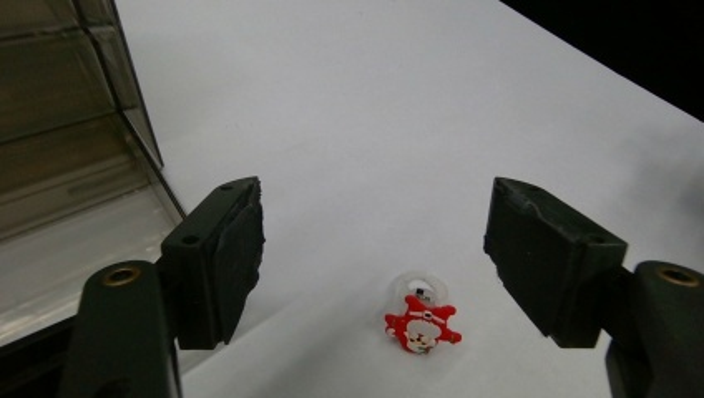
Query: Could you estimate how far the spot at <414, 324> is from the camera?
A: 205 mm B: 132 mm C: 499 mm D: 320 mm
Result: B
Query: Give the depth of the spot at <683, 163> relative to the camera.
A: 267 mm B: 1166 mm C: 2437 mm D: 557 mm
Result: A
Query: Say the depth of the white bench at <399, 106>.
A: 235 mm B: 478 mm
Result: A
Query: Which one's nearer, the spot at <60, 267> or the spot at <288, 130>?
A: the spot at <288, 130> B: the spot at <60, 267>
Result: B
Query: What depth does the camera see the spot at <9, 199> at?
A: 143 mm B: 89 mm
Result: A
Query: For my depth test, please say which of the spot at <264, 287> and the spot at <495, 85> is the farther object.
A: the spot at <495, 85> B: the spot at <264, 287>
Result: A
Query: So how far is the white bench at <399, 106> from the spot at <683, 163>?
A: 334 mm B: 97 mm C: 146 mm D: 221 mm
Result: D
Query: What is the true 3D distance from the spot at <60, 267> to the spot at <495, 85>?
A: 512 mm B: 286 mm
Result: B
